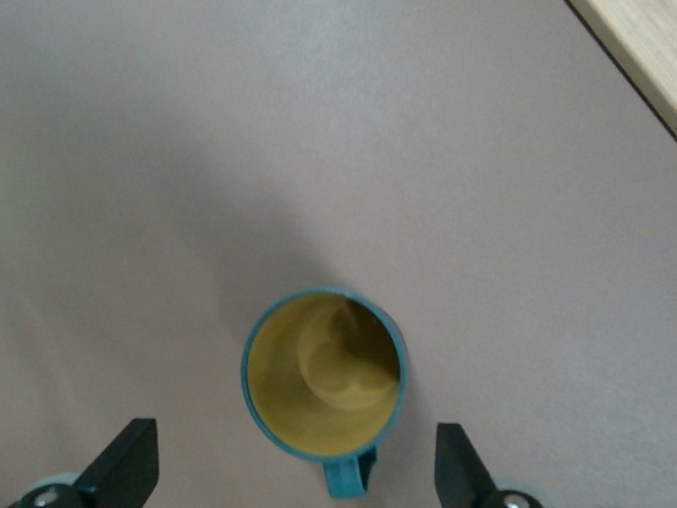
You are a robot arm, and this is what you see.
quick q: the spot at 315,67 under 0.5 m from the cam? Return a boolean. true
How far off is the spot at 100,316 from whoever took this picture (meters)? Estimated at 0.355 m.
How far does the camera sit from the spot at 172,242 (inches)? It's 13.9 in away.
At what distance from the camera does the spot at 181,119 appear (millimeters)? It's about 363 mm away.
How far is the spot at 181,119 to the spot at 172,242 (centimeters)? roughly 9.6 cm
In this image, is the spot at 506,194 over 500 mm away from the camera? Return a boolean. false
